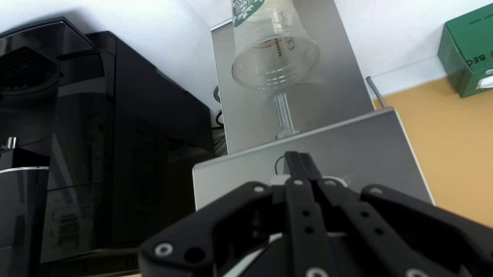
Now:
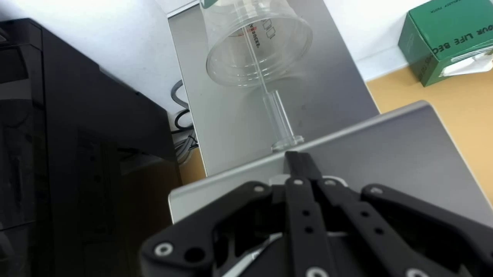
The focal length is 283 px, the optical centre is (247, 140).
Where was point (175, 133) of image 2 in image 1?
[216, 129]
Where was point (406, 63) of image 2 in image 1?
[444, 73]
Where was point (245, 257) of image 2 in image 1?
moved
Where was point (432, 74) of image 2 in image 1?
[467, 85]
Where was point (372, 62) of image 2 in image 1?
[409, 71]
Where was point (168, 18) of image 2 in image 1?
[211, 31]
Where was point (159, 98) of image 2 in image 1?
[204, 97]
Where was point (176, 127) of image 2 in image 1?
[217, 124]
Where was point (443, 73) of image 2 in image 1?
[480, 85]
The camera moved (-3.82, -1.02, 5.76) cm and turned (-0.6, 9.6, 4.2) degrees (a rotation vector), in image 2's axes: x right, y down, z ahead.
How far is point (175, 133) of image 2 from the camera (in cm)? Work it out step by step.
Same point in image 1: (216, 129)
Lens distortion: small
With the camera's turn undone = (216, 129) rotated by (0.6, -9.6, -4.2) degrees = (166, 130)
Disparity in x = 166 - 175 = -9 px, too small to triangulate
Depth: about 63.2 cm
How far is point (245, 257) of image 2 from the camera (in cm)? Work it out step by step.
Same point in image 1: it moved, so can't triangulate
Depth: about 11.4 cm
